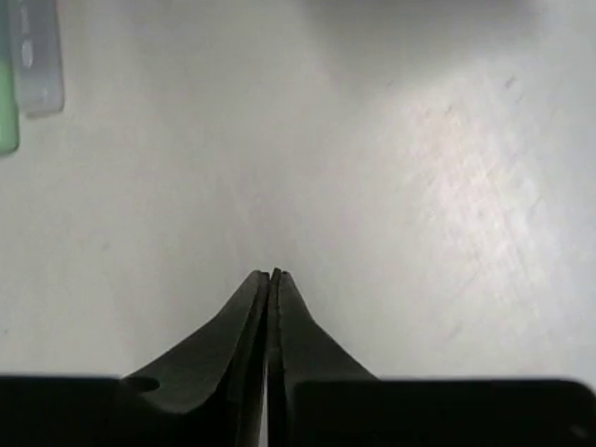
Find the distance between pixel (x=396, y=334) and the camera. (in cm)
25.0
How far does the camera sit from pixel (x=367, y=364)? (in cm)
25.0
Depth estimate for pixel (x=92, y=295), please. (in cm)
27.4
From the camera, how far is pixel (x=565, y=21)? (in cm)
24.8
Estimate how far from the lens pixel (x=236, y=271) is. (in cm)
26.3
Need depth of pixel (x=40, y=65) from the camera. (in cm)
27.8
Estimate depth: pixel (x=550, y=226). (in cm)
24.3
